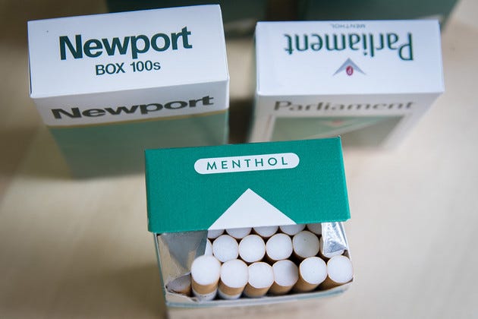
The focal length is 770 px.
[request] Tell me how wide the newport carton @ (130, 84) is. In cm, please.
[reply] Around 6.1 cm
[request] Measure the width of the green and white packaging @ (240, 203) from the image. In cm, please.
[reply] Around 5.5 cm
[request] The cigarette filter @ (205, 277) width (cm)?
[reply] Around 0.7 cm
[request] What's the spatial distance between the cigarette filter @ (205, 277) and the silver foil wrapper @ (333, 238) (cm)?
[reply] Around 3.8 cm
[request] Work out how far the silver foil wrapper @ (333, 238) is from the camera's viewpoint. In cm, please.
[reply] Around 21.4 cm
